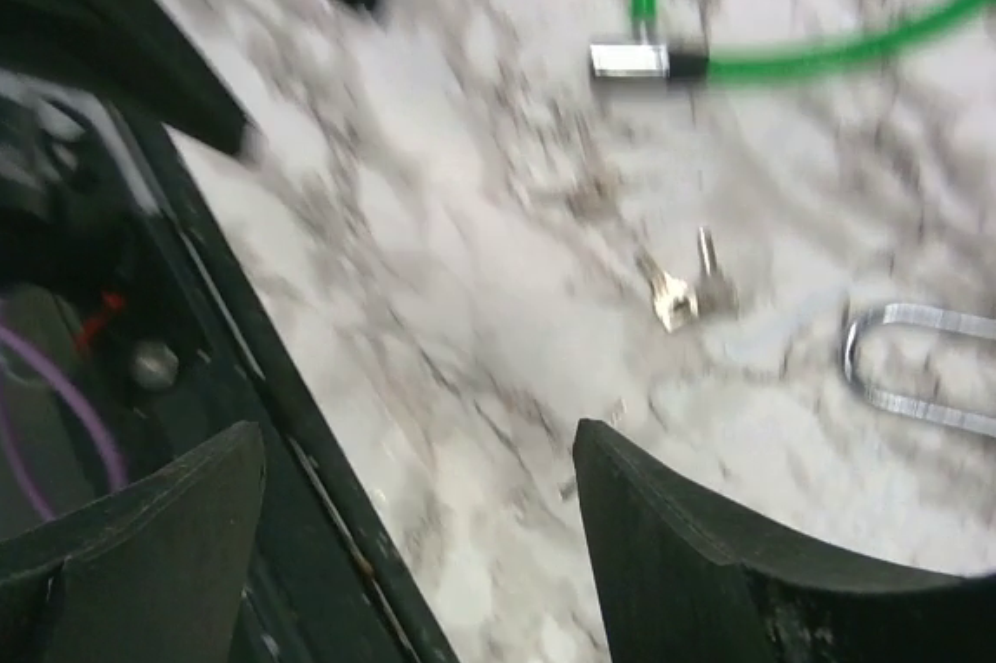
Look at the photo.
Do you know how far the fingertips are from the key near column 674, row 295?
a. 5.7 centimetres
b. 43.8 centimetres
c. 11.2 centimetres
d. 22.2 centimetres
-> d
